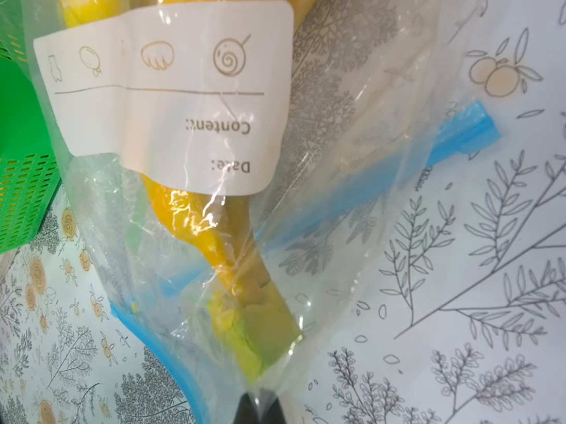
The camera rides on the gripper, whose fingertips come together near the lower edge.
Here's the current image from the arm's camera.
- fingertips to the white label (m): 0.094
